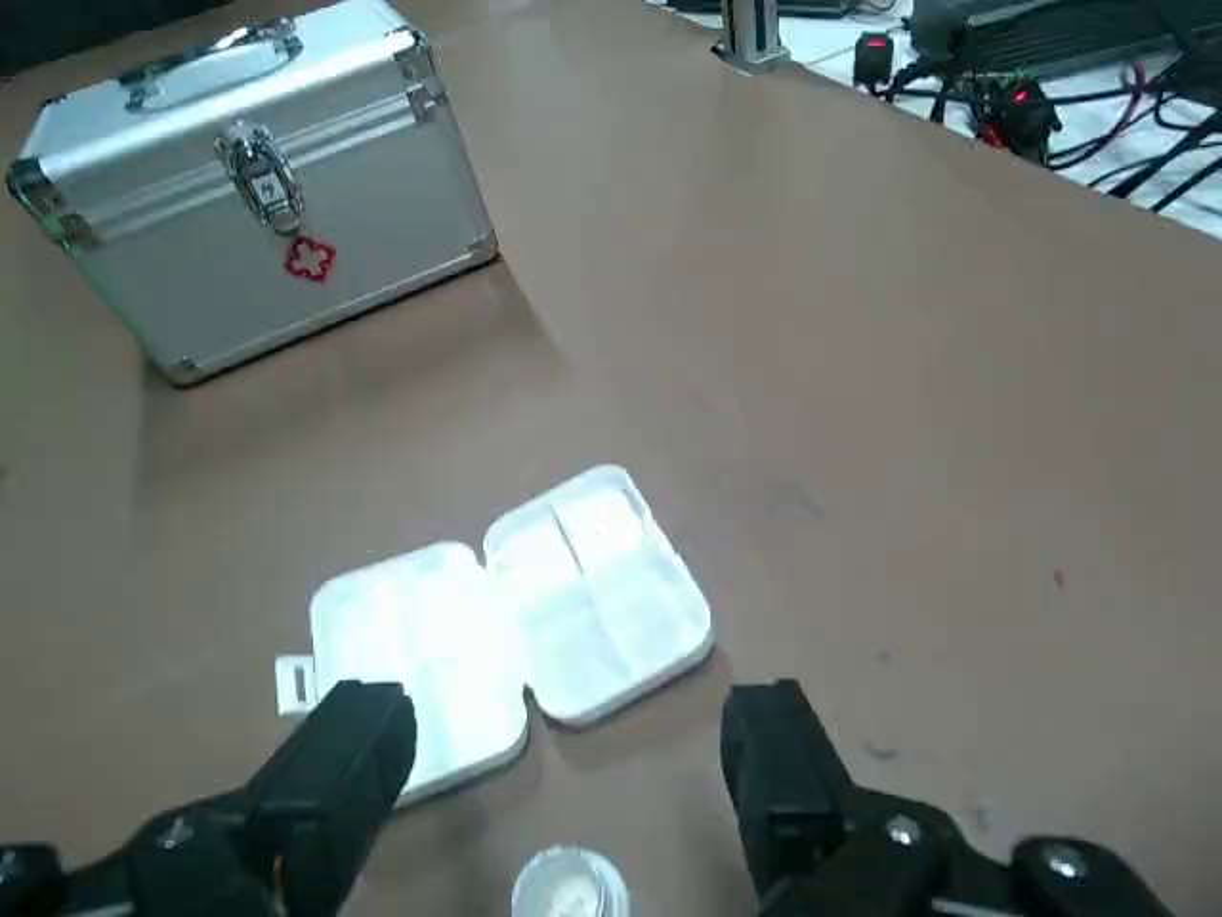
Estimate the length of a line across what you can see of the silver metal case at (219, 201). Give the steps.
Physical span ≈ 24.1 cm
Opposite edges: (74, 262), (448, 107)
Span in the image = √((448 − 74)² + (262 − 107)²) = 405 px
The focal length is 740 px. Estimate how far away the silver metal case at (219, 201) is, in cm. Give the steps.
Distance = focal length × physical span ÷ span in the image = 740 × 24.1 ÷ 405 = 44.0 cm
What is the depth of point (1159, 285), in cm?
39.2
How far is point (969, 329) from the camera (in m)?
0.397
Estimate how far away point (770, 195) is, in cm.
53.6
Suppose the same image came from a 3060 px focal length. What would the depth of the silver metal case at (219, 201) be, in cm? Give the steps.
Distance = focal length × physical span ÷ span in the image = 3060 × 24.1 ÷ 405 = 182.1 cm
